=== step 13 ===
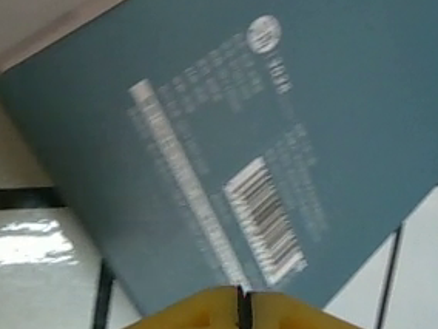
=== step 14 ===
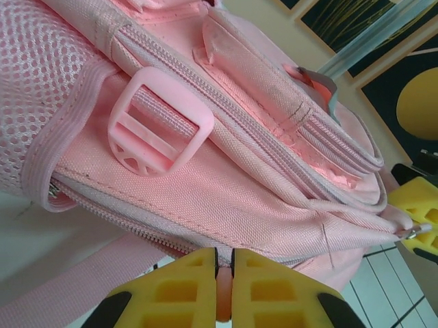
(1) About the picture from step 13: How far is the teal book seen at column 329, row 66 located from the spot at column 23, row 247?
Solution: approximately 7.2 centimetres
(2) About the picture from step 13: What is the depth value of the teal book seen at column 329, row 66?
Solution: approximately 13.1 centimetres
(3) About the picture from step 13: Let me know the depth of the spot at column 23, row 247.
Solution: approximately 11.4 centimetres
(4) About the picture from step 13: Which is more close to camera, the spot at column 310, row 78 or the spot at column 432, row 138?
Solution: the spot at column 310, row 78
